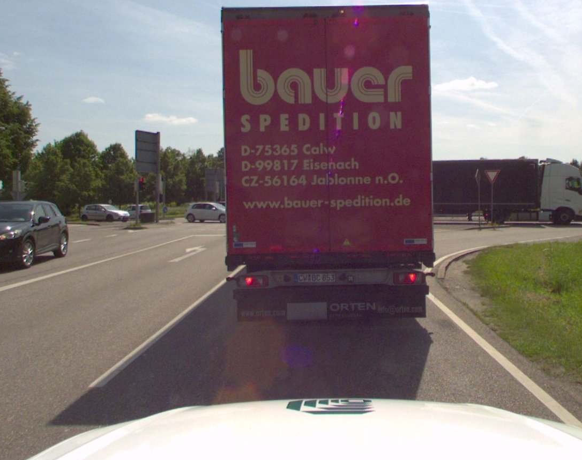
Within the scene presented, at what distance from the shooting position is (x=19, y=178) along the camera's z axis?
96.1ft

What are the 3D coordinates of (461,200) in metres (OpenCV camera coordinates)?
(10.76, -1.86, 31.78)

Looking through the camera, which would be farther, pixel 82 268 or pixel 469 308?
pixel 82 268

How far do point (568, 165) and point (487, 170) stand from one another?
19.5 feet

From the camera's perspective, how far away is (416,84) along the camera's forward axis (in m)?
6.20

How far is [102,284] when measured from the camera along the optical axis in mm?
10221

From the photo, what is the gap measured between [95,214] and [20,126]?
11.1 meters

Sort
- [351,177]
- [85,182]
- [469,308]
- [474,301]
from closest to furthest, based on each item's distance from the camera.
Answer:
1. [351,177]
2. [469,308]
3. [474,301]
4. [85,182]

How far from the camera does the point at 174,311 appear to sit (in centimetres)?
762

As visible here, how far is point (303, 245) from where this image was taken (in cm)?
643

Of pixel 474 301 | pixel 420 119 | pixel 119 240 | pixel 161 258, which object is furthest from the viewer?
pixel 119 240

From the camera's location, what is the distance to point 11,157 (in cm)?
3147

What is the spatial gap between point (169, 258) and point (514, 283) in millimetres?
9243

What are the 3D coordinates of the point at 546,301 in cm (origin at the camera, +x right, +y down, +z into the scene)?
(383, 105, 759)

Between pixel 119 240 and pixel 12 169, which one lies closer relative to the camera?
pixel 119 240

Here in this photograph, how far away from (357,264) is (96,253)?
35.3 ft

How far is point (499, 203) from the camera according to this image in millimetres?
31146

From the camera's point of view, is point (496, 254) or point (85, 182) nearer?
point (496, 254)

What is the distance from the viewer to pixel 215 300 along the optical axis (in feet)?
27.4

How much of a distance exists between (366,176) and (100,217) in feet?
127

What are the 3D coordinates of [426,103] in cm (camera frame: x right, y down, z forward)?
(175, -160, 646)

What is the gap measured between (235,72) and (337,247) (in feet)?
8.15

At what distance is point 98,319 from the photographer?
23.8 ft
